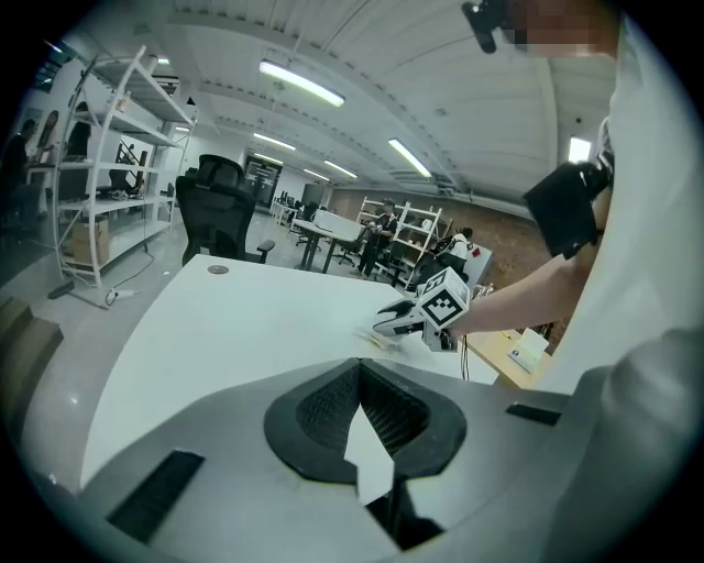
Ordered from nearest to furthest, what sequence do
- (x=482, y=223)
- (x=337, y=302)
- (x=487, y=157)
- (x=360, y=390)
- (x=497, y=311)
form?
(x=360, y=390) < (x=497, y=311) < (x=337, y=302) < (x=487, y=157) < (x=482, y=223)

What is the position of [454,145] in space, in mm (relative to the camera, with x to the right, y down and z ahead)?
(1688, -2264, 2110)

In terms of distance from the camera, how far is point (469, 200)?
311.9cm

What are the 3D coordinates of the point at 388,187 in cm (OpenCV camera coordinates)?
(111.7, -303.5, 504.0)

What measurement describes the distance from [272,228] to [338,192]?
2904mm

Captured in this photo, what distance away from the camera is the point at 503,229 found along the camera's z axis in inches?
105.88

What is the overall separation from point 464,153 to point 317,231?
2877 millimetres

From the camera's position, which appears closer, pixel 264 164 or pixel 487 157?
pixel 487 157

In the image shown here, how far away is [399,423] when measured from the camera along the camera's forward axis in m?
0.068

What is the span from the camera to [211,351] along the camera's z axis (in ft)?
0.608

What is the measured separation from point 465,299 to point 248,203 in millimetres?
944

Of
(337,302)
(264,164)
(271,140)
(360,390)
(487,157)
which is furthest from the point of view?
(264,164)

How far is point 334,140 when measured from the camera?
3.209 metres

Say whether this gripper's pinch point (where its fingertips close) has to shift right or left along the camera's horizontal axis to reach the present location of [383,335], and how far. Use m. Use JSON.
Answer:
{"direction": "right", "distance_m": 0.056}

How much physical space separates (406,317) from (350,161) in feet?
18.507

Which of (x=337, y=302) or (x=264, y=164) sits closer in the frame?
(x=337, y=302)

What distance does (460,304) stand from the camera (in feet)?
0.816

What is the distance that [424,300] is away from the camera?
0.896ft

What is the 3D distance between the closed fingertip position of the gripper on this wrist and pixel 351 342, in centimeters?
23.6

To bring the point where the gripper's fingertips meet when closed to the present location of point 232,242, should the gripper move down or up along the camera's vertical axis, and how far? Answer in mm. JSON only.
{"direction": "up", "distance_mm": 259}

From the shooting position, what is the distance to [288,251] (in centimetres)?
338.2

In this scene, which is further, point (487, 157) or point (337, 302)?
point (487, 157)

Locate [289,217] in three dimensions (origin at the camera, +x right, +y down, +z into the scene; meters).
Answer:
(-2.412, -2.302, 5.732)

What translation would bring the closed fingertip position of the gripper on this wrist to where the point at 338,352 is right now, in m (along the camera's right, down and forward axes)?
(-0.039, 0.083, 0.183)

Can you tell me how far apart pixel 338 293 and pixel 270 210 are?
6.662 metres

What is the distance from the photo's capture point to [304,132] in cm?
338.3

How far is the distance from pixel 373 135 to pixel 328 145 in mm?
1688
